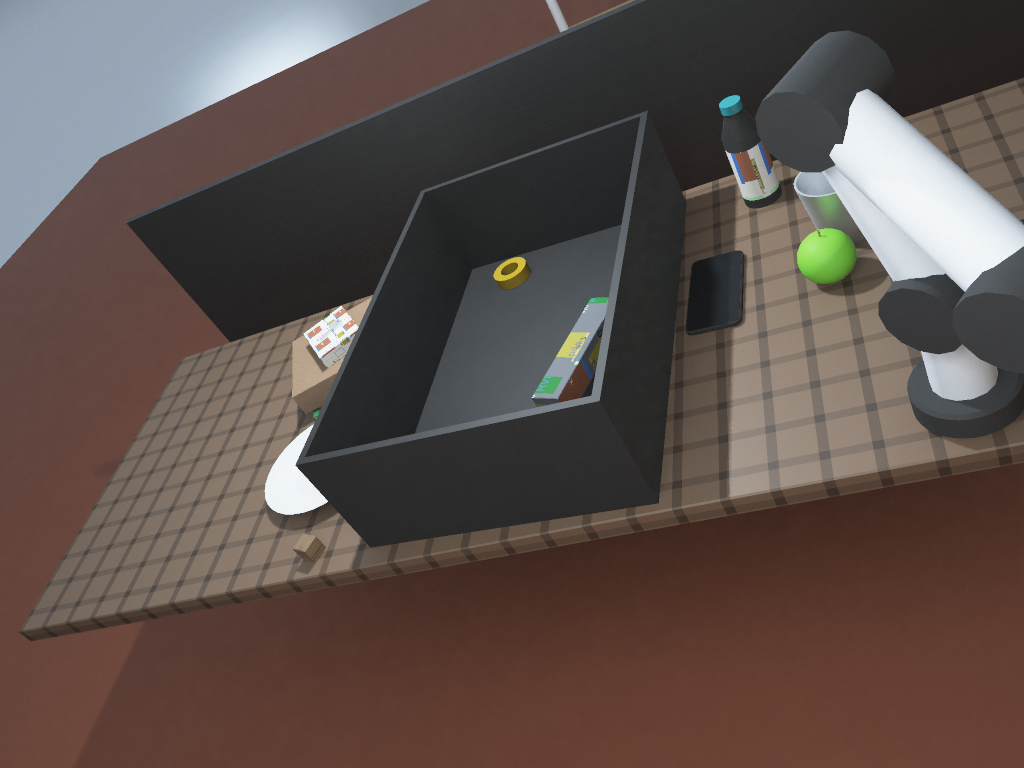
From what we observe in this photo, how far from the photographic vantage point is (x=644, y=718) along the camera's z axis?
152.0 centimetres

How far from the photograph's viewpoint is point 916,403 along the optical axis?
91.6 cm

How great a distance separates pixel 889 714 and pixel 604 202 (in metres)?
0.883

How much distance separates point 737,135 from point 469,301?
50.7cm

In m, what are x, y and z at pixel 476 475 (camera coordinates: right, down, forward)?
(-0.041, 0.105, 1.050)

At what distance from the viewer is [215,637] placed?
2182 mm

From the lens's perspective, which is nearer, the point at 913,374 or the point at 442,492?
the point at 913,374

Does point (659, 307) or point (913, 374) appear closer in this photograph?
point (913, 374)

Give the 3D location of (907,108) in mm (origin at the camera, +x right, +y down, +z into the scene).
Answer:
(639, -445, 1476)

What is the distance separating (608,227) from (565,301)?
6.91 inches

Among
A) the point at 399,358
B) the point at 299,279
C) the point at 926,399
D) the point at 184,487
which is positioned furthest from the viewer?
the point at 299,279

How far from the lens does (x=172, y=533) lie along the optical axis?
1.446m

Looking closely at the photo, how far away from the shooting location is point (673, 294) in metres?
1.259

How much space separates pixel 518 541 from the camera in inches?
42.96

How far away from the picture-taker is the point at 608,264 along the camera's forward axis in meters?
1.412

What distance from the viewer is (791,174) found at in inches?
53.62

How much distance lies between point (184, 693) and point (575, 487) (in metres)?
1.465
